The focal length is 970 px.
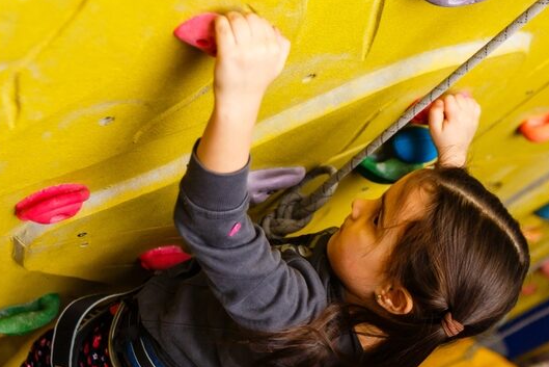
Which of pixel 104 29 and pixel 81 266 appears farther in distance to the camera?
pixel 81 266

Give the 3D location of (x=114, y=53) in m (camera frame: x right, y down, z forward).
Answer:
(-0.10, -0.08, 0.63)

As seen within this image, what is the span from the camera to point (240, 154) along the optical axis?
28.3 inches

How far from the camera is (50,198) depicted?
0.79m

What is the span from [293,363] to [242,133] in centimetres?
26

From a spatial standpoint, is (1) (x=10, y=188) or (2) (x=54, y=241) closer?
(1) (x=10, y=188)

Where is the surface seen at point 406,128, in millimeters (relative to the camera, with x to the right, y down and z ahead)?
(139, -58, 1026)

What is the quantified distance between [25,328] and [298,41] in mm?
483

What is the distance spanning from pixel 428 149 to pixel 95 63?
0.50 m

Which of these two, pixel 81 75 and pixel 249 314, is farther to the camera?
pixel 249 314

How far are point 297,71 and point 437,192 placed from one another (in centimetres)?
17

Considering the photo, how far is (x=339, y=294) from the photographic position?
2.94ft

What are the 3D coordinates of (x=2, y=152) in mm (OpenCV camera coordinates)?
(-192, -22, 679)

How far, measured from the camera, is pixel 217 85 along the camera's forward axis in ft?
2.20

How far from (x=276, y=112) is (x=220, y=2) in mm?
219

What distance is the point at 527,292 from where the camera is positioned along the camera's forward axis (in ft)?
6.92

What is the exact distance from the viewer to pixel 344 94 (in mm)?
880

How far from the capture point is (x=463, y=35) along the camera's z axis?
90cm

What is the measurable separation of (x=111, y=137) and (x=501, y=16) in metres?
0.39

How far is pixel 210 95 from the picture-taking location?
747 millimetres

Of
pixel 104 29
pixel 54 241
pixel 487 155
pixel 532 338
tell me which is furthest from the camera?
pixel 532 338

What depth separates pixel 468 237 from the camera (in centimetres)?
83

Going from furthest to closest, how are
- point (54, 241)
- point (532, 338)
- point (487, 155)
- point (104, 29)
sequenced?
point (532, 338) > point (487, 155) > point (54, 241) > point (104, 29)
